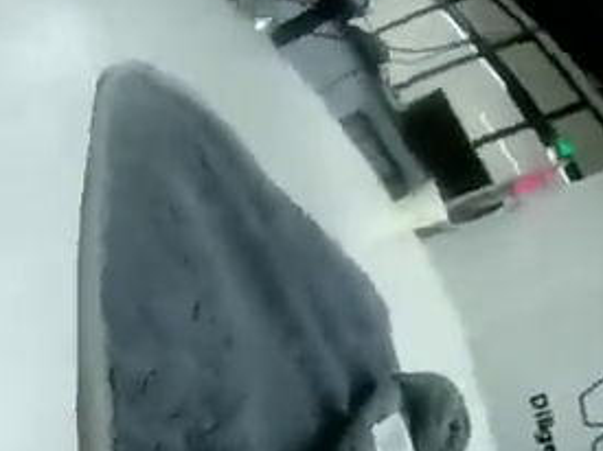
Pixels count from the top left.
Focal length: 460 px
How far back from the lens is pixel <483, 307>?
258 centimetres
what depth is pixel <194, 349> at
16 centimetres
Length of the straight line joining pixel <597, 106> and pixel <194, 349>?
400 centimetres
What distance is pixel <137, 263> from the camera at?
15 centimetres
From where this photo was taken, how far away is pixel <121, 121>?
18 centimetres
